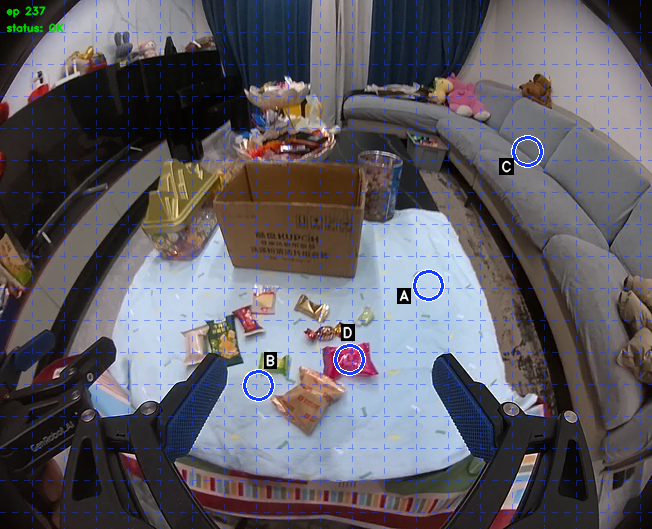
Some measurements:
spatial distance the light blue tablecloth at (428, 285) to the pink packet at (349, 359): 8.6 inches
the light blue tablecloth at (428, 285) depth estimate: 17.4 inches
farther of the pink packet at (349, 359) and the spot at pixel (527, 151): the spot at pixel (527, 151)
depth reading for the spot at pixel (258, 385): 12.8 inches
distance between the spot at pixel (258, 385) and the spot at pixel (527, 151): 80.6 inches
